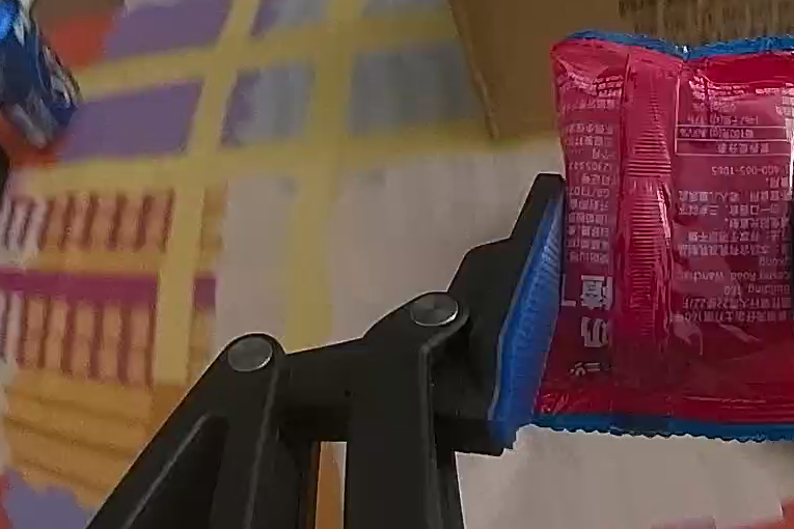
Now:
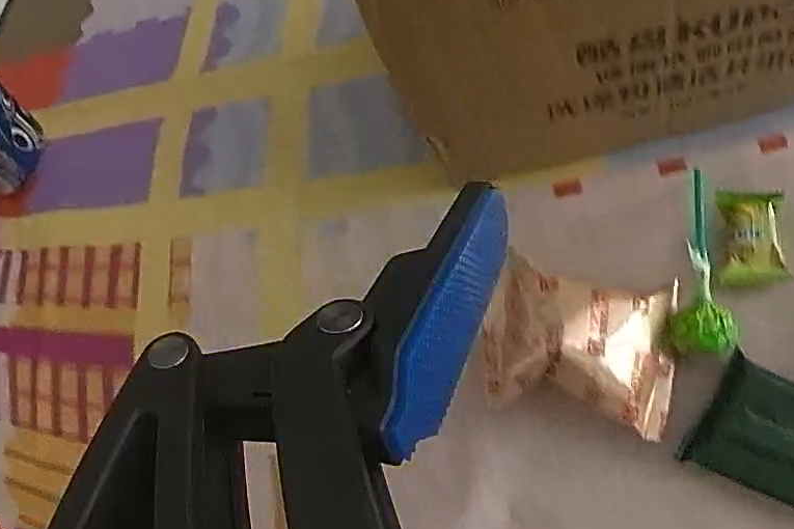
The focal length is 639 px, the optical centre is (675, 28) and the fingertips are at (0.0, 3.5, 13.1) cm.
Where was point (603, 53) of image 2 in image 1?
[642, 5]
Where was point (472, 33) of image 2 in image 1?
out of view
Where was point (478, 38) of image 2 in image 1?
out of view
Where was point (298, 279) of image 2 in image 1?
[333, 227]
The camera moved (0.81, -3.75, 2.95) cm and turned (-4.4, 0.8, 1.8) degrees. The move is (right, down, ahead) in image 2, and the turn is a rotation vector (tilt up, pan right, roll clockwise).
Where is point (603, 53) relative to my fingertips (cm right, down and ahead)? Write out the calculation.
Same point in image 1: (642, 5)
Lens distortion: small
With the camera's turn undone = (642, 5) rotated by (4.4, -0.8, -1.8) degrees = (631, -43)
Disparity in y = -43 - 53 = -96 px
Pixels from centre = -43 - 28 = -71 px
Depth = (focal length * move down - pixels from centre * move ahead) / disparity = (639 * (-3.75) - (-71) * 2.95) / (-96) = (-2396.25 - (-209.45)) / (-96) = -2186.8 / (-96) = 22.8 cm
Right of the camera = (x - centre x) * depth / focal length = (603 - 675) * 22.8 / 639 = -2.6 cm
Down from the camera = (y - centre y) * depth / focal length = (53 - 28) * 22.8 / 639 = 0.9 cm
From the fingertips = (right, down, depth) - fingertips = (-2.6, 0.9, 22.8) - (0.0, 3.5, 13.1) = (-2.6, -2.6, 9.7) cm
Between the fingers? no
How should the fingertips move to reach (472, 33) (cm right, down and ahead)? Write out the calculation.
Same point in image 1: out of view, so can't triangulate
Estimated depth ~ 19.7 cm
Right of the camera ~ -6.5 cm
Down from the camera ~ 0.2 cm
From the fingertips = (right, down, depth) - fingertips = (-6.5, 0.2, 19.7) - (0.0, 3.5, 13.1) = (-6.5, -3.3, 6.6) cm
Between the fingers? no
